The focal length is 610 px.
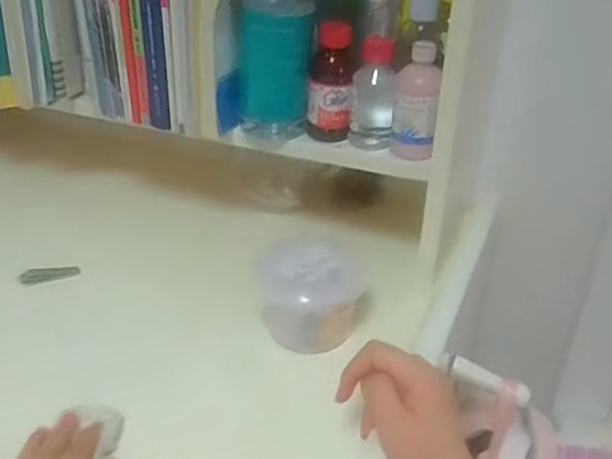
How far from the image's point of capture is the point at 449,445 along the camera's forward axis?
373 mm

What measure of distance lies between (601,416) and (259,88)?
565mm

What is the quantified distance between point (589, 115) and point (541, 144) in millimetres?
64

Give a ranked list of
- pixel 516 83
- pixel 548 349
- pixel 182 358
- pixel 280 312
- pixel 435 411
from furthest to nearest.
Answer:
pixel 548 349 > pixel 516 83 > pixel 182 358 > pixel 280 312 > pixel 435 411

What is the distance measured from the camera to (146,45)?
1.888ft

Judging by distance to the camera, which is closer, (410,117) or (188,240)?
(410,117)

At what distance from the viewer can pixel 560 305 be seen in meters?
0.736

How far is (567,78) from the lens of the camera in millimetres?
637

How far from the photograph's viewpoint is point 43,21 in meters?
0.621

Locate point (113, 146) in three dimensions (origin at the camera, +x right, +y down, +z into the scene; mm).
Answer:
(-276, -119, 880)

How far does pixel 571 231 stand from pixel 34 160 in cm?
70.5

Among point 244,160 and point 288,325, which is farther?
point 244,160

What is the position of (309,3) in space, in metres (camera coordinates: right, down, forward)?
(0.003, -0.201, 0.545)

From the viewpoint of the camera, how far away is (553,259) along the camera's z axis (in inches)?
28.59

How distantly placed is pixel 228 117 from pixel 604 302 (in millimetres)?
470

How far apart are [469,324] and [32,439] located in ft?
1.785

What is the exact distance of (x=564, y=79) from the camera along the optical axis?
0.639 meters

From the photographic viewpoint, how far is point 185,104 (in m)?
0.589

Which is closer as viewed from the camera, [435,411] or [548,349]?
[435,411]

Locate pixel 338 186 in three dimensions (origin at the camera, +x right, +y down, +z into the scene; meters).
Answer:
(0.039, -0.051, 0.735)

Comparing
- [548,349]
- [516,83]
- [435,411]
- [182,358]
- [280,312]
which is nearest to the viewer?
[435,411]

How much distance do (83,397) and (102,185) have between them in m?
0.349

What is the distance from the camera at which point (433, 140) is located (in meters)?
0.543
